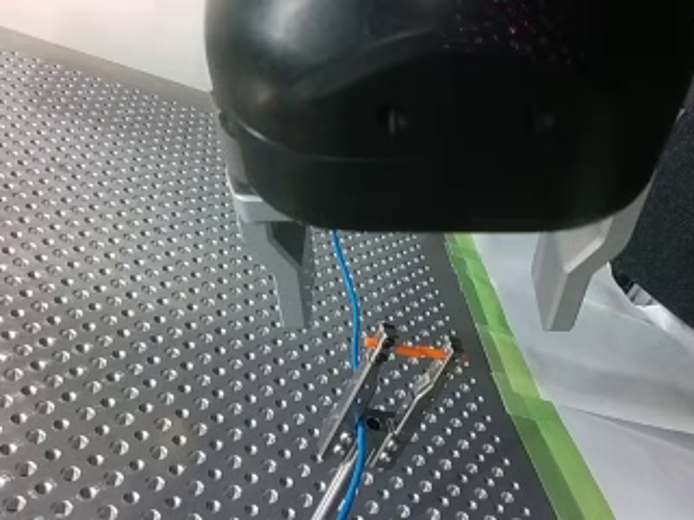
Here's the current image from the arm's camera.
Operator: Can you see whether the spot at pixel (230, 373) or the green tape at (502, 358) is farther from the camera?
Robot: The green tape at (502, 358).
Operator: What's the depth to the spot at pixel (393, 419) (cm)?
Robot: Approximately 25cm.
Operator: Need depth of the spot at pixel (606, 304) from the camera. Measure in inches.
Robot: Approximately 31in.
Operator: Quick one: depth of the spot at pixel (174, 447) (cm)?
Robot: Approximately 36cm.
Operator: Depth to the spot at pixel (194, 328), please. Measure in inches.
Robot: Approximately 18in.
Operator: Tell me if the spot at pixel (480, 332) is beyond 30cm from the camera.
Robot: Yes.
